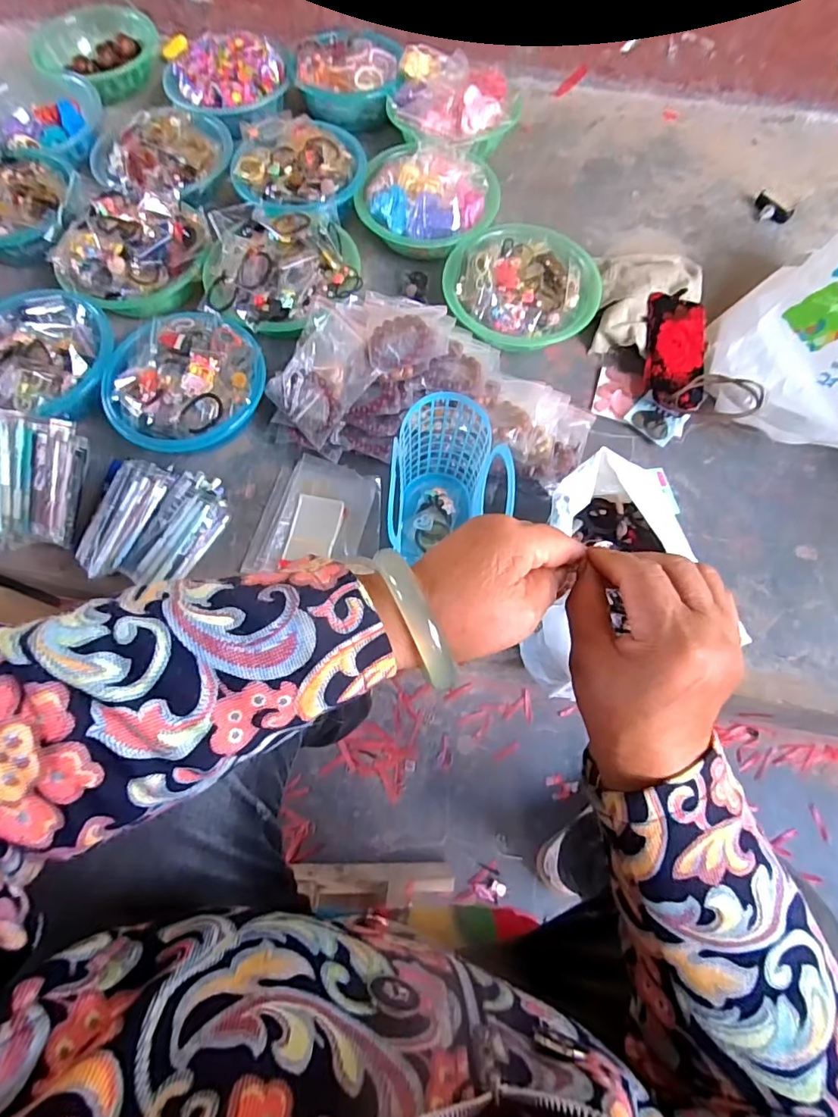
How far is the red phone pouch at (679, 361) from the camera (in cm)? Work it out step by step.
Edges: (677, 295), (673, 413)
Actual span ≈ 18.2 cm
Span in pixels = √((677 - 673)² + (413 - 295)²) = 118 px
Focal length ≈ 520 px
Distance = focal length · actual span / span in pixels = 520 · 18.2 / 118 = 80.2 cm
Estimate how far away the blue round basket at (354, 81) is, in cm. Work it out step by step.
Edges: (294, 78), (396, 78)
Actual span ≈ 19.5 cm
Span in pixels = 396 - 294 = 102 px
Distance = focal length · actual span / span in pixels = 520 · 19.5 / 102 = 99.4 cm
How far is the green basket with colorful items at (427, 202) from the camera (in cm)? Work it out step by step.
Edges: (354, 200), (500, 200)
Actual span ≈ 24.7 cm
Span in pixels = 500 - 354 = 146 px
Distance = focal length · actual span / span in pixels = 520 · 24.7 / 146 = 88.0 cm
